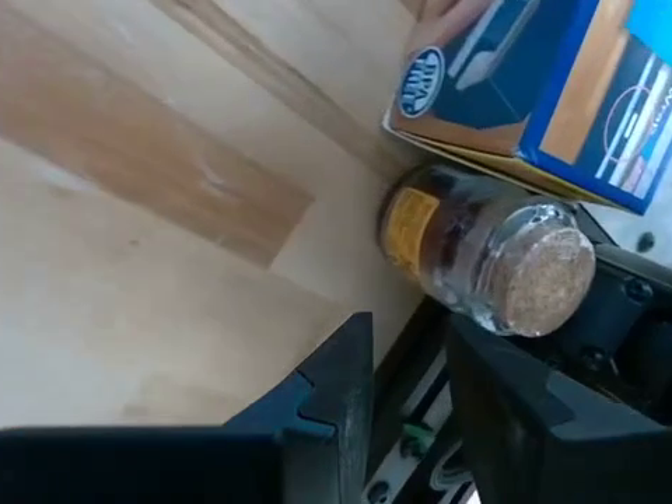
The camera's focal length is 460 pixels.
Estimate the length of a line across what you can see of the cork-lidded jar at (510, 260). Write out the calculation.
Physical size ≈ 6.4 cm
Endpoints: (381, 218), (589, 287)
Size in the image = √((589 - 381)² + (287 - 218)²) = 219 px
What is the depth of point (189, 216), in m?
0.125
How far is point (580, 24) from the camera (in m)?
0.094
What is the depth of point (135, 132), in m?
0.112
